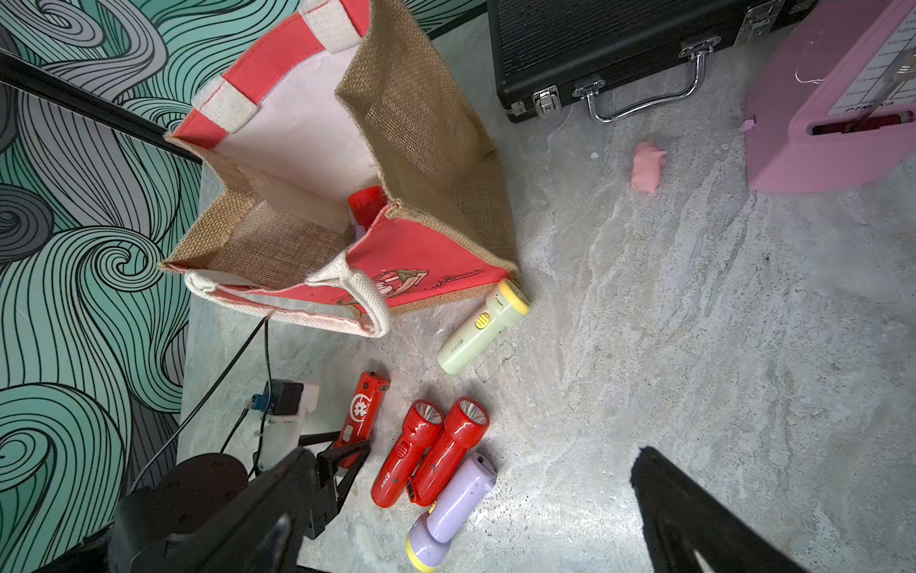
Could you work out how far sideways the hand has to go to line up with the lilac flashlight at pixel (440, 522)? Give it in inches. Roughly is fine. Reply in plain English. About 1 inch left.
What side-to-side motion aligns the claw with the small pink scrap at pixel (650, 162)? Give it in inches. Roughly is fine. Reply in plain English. I'd say 7 inches right.
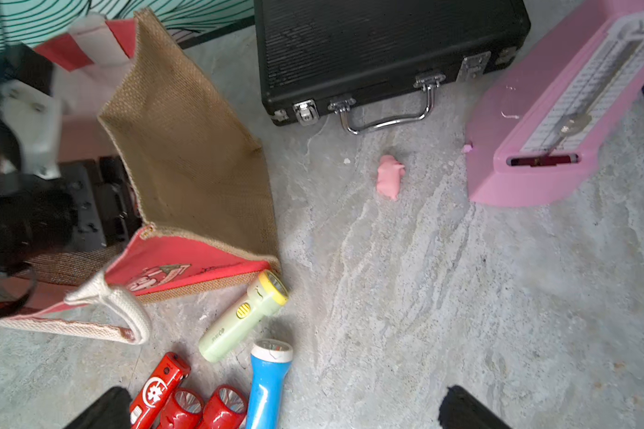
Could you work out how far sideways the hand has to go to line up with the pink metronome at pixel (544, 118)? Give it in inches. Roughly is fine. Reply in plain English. About 8 inches right.
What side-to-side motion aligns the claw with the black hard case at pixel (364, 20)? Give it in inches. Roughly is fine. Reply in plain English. I'd say 4 inches right.
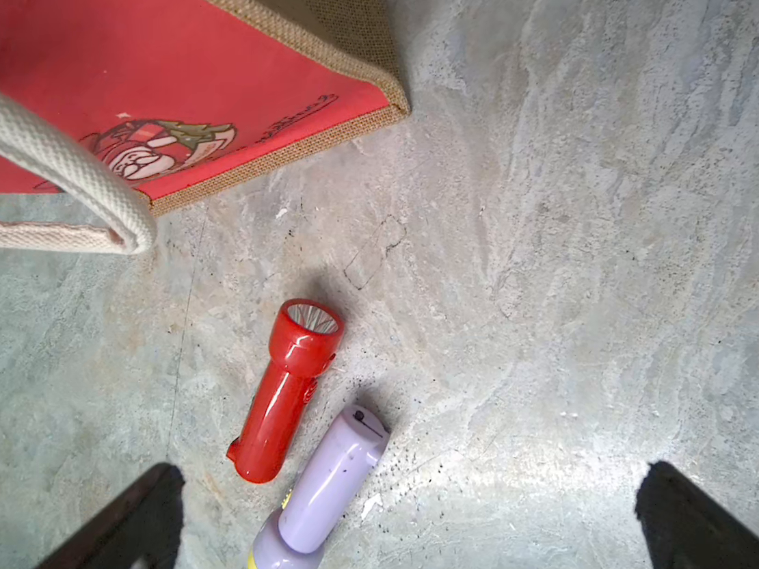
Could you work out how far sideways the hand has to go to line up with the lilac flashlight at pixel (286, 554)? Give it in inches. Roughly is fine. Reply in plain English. About 3 inches left.
